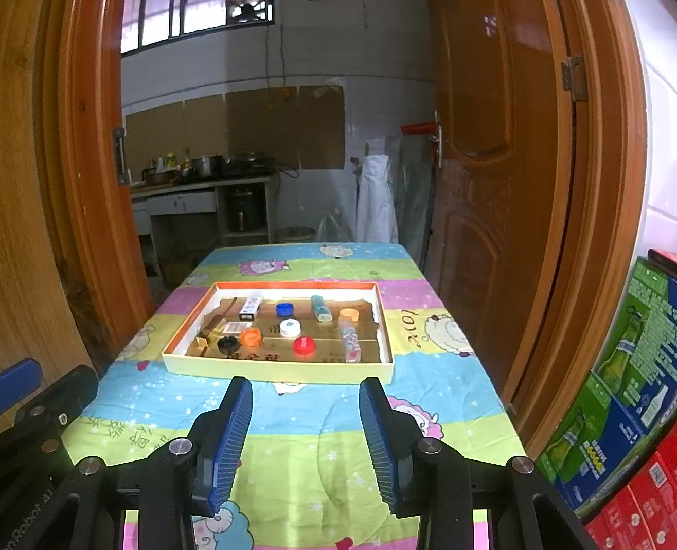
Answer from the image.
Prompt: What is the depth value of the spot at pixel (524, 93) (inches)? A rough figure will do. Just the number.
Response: 22

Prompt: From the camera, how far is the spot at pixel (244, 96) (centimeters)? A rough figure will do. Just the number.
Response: 207

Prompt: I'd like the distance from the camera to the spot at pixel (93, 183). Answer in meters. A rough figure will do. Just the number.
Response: 0.36

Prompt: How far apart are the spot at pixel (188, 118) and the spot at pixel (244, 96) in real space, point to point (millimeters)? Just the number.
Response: 471

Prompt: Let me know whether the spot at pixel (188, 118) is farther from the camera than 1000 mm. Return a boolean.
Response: True

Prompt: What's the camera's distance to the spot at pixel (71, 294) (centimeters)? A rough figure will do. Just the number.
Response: 36

